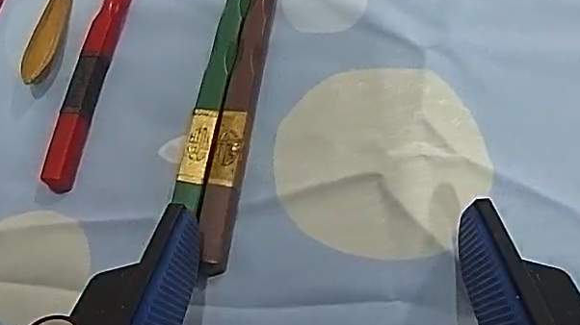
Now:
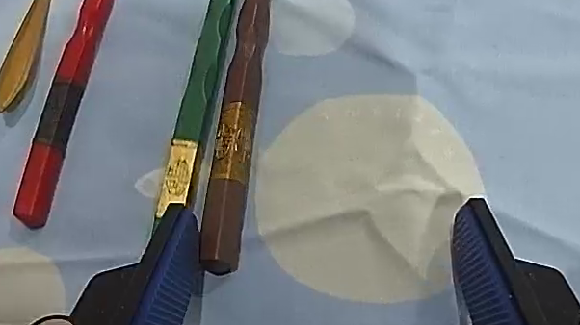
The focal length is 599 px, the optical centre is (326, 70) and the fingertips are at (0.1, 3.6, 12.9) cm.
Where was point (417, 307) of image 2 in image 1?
[426, 264]
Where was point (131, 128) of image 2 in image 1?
[155, 99]
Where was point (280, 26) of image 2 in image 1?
[296, 7]
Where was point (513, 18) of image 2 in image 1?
[516, 1]
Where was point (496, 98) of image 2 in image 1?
[500, 73]
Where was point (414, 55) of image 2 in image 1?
[423, 32]
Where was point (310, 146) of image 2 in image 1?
[324, 116]
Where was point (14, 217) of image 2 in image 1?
[41, 182]
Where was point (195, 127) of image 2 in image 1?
[216, 98]
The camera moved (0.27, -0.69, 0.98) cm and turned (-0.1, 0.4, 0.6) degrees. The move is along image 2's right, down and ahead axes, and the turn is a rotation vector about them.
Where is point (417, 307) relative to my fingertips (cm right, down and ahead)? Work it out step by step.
Match in image 1: (426, 264)
Lens distortion: too large to triangulate
Depth ≈ 11.9 cm
Right of the camera ≈ 1.9 cm
Down from the camera ≈ 5.0 cm
Offset = (right, down, depth) - fingertips = (1.9, 5.0, 11.9) - (0.1, 3.6, 12.9) = (1.8, 1.4, -1.0) cm
Would closing now pinch that exact spot? maybe
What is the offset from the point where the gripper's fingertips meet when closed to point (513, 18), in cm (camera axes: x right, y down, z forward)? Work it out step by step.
Match in image 1: (516, 1)
Lens distortion: too large to triangulate
Depth ≈ 15.7 cm
Right of the camera ≈ 5.1 cm
Down from the camera ≈ -1.4 cm
Offset = (right, down, depth) - fingertips = (5.1, -1.4, 15.7) - (0.1, 3.6, 12.9) = (5.0, -5.0, 2.8) cm
Would closing now pinch that exact spot? no
